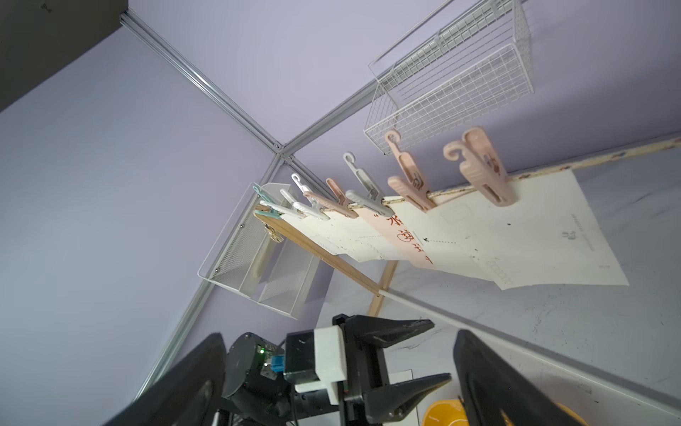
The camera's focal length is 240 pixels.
Counting only the direction the gripper points, the grey clothespin at (370, 201) is ahead of the jaw tips by 6.3 inches.
To point right at the peach clothespin at (483, 170), I need to shift 3.6 inches to the right and 1.6 inches up.
The Euclidean distance from the gripper fingertips to the pink clothespin at (412, 190) is 5.5 inches.
The side of the gripper that the grey clothespin at (370, 201) is on is the right.
The axial distance from the jaws to the peach clothespin at (483, 170) is 3.2 inches.
